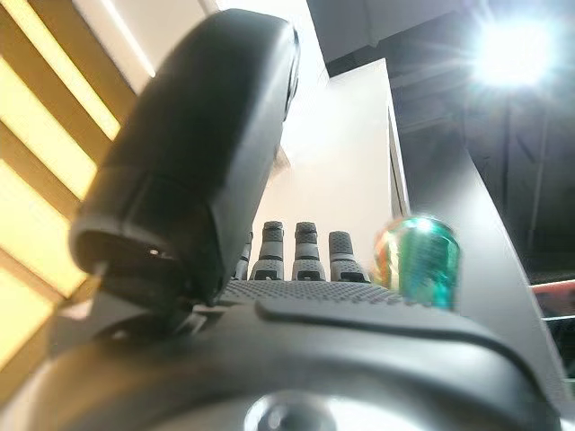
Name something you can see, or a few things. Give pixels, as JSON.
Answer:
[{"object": "can", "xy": [418, 261]}]

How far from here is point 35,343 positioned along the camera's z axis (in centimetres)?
53.9

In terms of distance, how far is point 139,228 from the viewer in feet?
0.173
